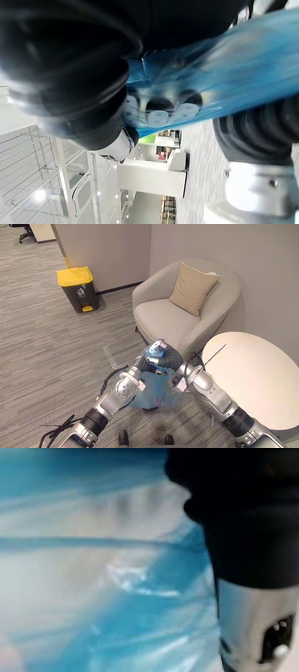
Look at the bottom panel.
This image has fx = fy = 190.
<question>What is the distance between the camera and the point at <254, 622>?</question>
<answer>about 0.111m</answer>
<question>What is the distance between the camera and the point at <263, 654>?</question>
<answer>about 0.163m</answer>
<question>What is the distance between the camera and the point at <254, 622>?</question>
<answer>about 0.111m</answer>
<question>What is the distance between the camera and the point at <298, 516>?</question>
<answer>about 0.061m</answer>
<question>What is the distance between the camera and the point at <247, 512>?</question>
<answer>about 0.065m</answer>
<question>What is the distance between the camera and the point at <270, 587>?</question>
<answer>about 0.099m</answer>
